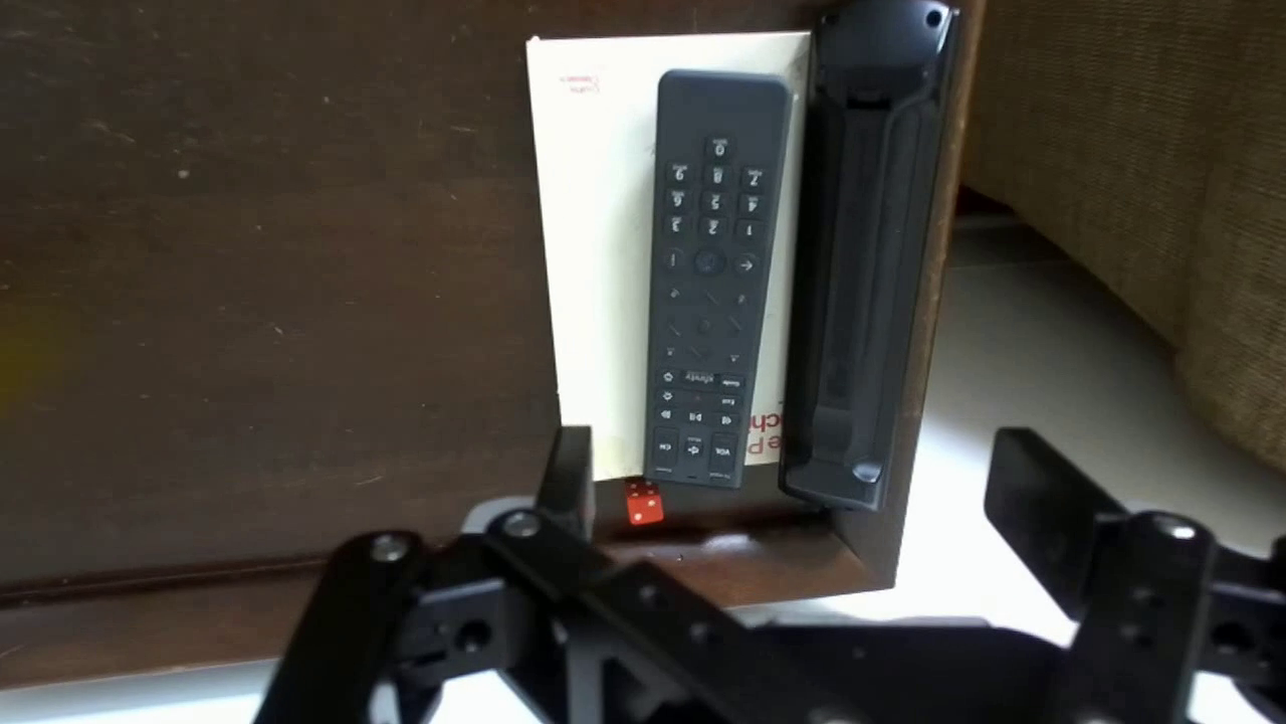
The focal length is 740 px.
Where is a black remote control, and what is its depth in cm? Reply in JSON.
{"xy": [713, 281], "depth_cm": 28.0}
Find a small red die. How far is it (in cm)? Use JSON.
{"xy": [644, 503], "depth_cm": 34.6}
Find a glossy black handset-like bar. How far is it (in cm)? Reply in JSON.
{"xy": [863, 251], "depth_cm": 27.3}
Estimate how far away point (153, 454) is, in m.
0.320
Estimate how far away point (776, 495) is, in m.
0.364
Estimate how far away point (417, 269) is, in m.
0.298
